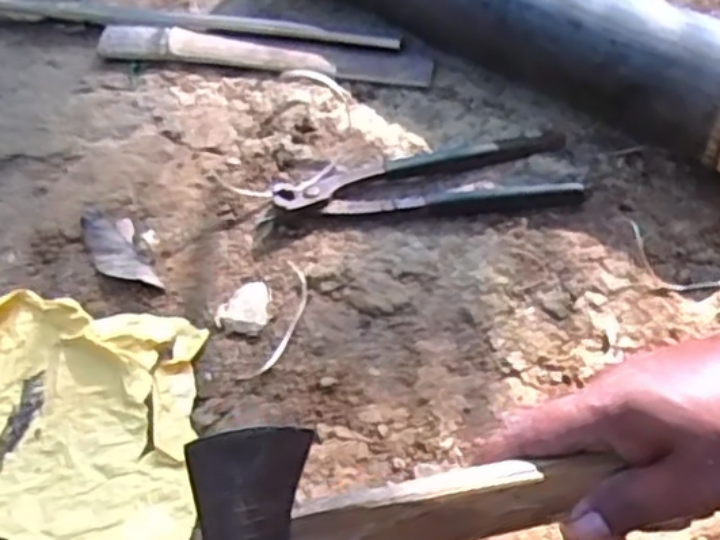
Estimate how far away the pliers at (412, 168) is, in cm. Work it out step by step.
Edges: (272, 204), (551, 133)
Actual size across the line of sight ~ 20.4 cm
Apparent size = sqrt((551 - 272)**2 + (204 - 133)**2) = 288 px
Focal length ~ 840 px
Depth = focal length * actual size / apparent size = 840 * 20.4 / 288 = 59.5 cm
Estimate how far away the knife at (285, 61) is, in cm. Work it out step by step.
Edges: (99, 40), (434, 71)
Actual size across the line of sight ~ 27.4 cm
Apparent size = sqrt((434 - 99)**2 + (71 - 40)**2) = 336 px
Depth = focal length * actual size / apparent size = 840 * 27.4 / 336 = 68.5 cm
